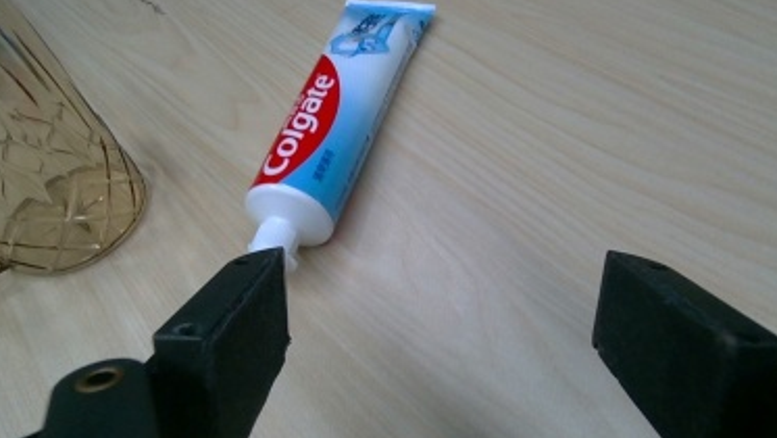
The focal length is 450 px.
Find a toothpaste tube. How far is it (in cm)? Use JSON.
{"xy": [334, 128], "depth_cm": 19.7}
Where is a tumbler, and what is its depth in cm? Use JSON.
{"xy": [28, 169], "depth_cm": 17.2}
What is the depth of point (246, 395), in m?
0.077
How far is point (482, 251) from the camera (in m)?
0.195
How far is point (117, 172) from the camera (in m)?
0.203
